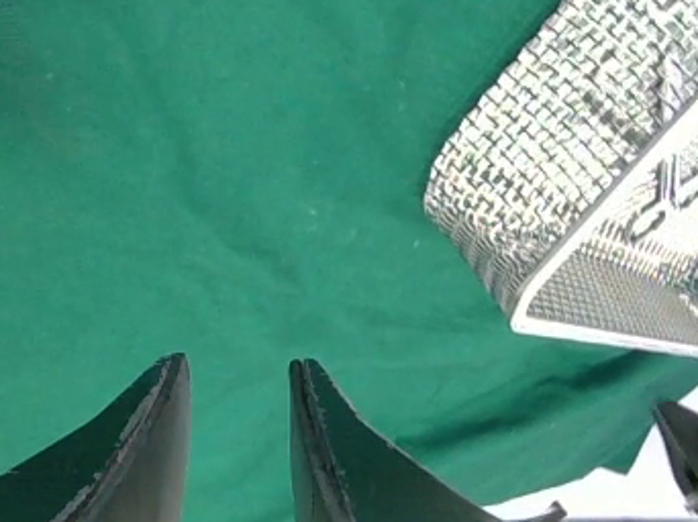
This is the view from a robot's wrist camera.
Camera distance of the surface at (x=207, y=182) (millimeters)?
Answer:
261 millimeters
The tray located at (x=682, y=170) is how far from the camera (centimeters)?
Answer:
45.9 centimeters
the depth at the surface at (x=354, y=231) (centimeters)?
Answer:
33.0 centimeters
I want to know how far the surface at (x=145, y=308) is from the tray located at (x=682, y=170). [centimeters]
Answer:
31.4 centimeters
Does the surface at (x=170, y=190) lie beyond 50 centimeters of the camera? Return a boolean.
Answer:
false
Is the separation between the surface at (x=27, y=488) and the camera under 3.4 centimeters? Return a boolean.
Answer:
false
